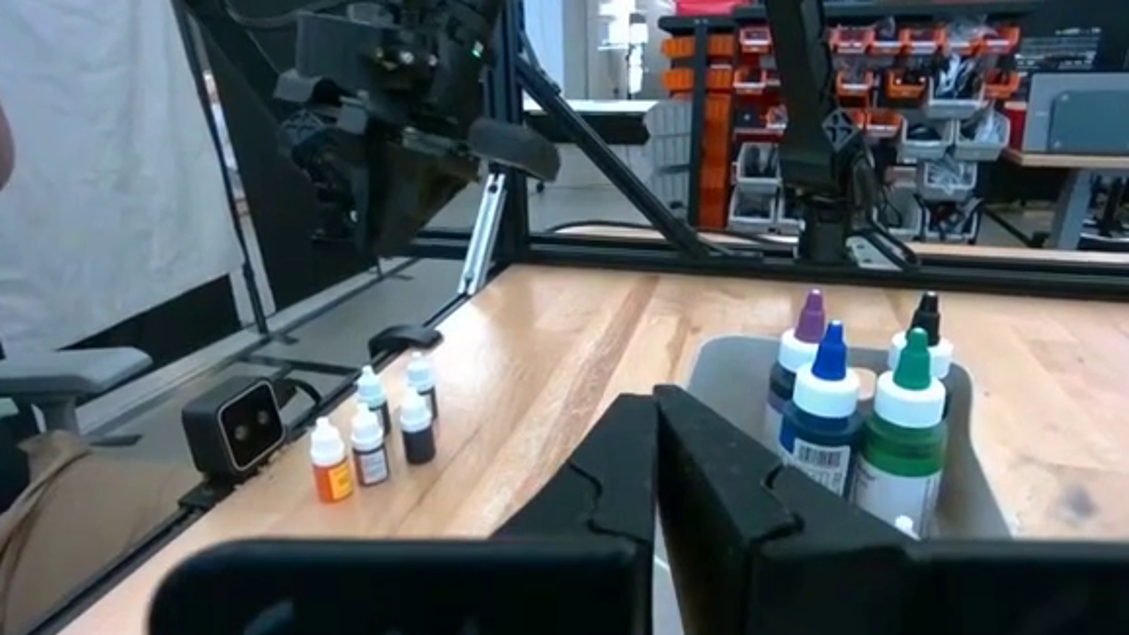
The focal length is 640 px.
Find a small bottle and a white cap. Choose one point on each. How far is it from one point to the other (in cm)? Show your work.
Small bottle: at (334, 479), depth ≈ 35.5 cm
White cap: at (417, 415), depth ≈ 38.4 cm
Gap across the image ≈ 5.0 cm
Depth gap = 38.4 − 35.5 = 2.9 cm
Distance = √(gap across the image² + depth gap²) = √(5.0² + 2.9²) = 5.8 cm
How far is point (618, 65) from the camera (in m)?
4.61
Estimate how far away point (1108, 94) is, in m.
1.82
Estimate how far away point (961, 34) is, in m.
1.90
